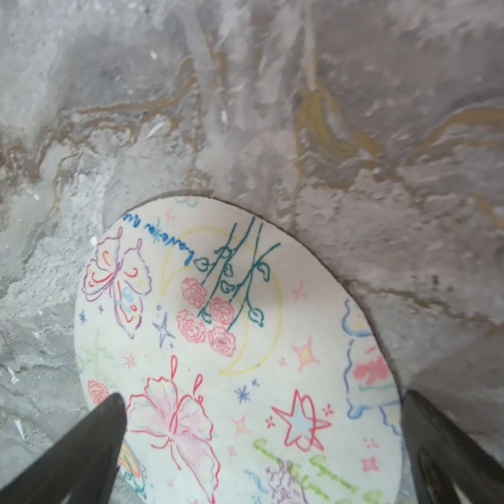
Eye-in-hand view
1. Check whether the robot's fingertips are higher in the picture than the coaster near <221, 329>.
No.
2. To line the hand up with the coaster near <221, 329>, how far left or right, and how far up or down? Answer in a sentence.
Move 0.021 m to the left and 0.004 m up.
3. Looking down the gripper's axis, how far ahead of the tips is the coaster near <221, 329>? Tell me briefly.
About 0.032 m.
